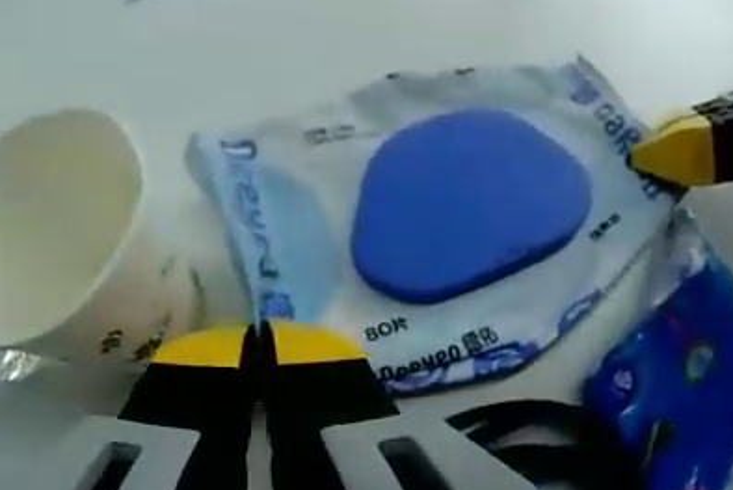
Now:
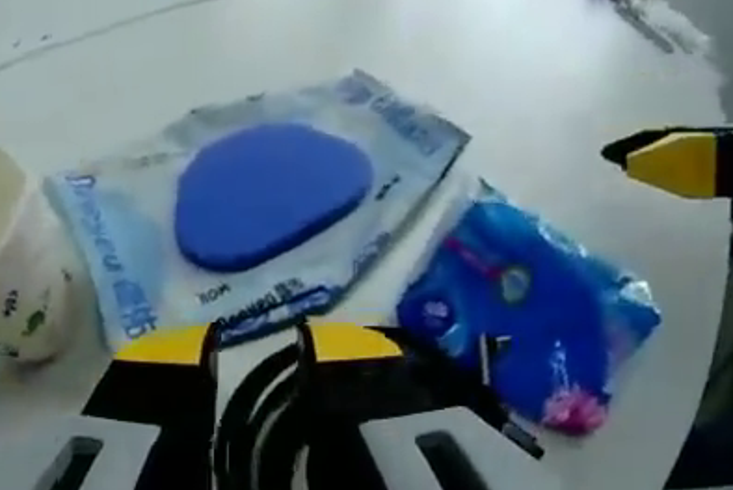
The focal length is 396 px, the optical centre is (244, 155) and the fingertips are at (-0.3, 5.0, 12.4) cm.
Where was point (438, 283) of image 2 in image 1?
[633, 350]
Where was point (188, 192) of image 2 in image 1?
[374, 188]
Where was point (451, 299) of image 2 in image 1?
[638, 370]
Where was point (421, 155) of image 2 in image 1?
[645, 191]
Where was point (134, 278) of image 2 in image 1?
[289, 291]
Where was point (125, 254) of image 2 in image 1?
[284, 258]
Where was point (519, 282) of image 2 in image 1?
[703, 361]
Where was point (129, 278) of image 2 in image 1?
[283, 290]
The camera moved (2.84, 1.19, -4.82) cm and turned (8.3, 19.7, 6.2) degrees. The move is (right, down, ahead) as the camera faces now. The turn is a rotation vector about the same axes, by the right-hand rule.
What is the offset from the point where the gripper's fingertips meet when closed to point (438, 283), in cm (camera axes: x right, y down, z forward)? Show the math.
Same point in image 1: (633, 350)
Lens distortion: too large to triangulate
Estimated depth ≈ 15.5 cm
Right of the camera ≈ 8.7 cm
Down from the camera ≈ 5.7 cm
Offset = (right, down, depth) - fingertips = (8.7, 5.7, 15.5) - (-0.3, 5.0, 12.4) = (9.0, 0.7, 3.1) cm
Between the fingers? no
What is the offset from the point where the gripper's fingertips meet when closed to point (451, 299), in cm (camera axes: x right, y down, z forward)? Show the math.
Same point in image 1: (638, 370)
Lens distortion: too large to triangulate
Estimated depth ≈ 15.2 cm
Right of the camera ≈ 9.3 cm
Down from the camera ≈ 6.4 cm
Offset = (right, down, depth) - fingertips = (9.3, 6.4, 15.2) - (-0.3, 5.0, 12.4) = (9.6, 1.4, 2.8) cm
Between the fingers? no
